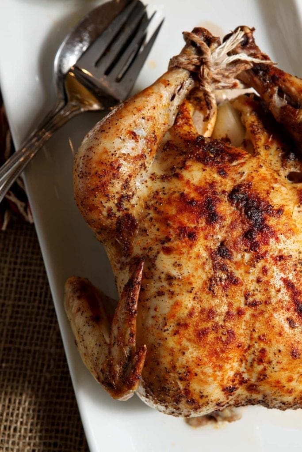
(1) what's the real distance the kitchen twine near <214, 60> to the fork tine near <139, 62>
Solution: Roughly 77 mm.
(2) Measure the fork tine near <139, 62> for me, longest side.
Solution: Best guess, 61 mm.
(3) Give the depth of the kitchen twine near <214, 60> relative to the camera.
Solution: 471 mm or so.
